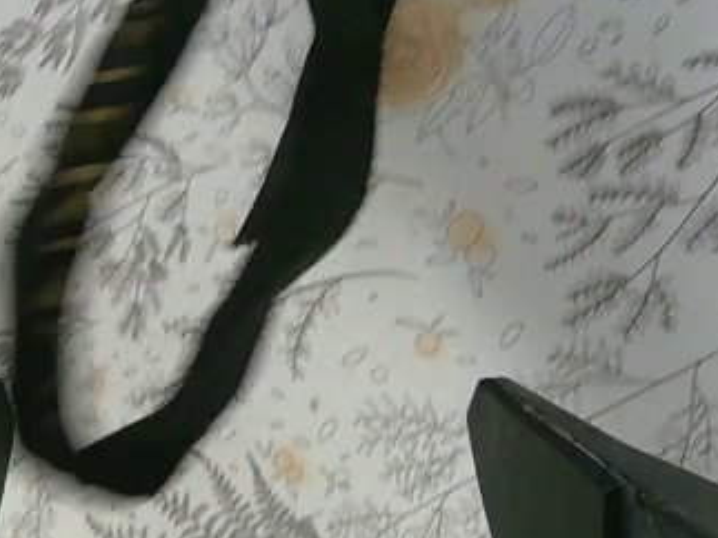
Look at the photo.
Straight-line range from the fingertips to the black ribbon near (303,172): 18 cm.
